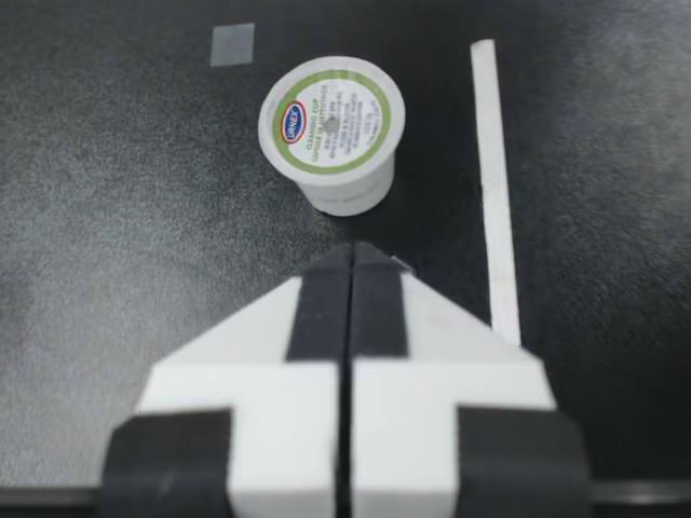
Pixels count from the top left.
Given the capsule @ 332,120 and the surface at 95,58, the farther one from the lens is the surface at 95,58.
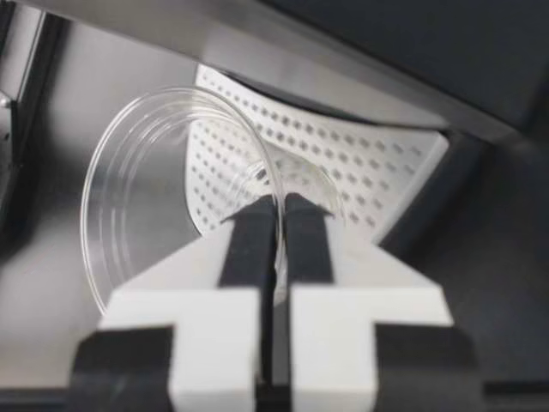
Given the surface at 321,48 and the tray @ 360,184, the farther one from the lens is the tray @ 360,184.
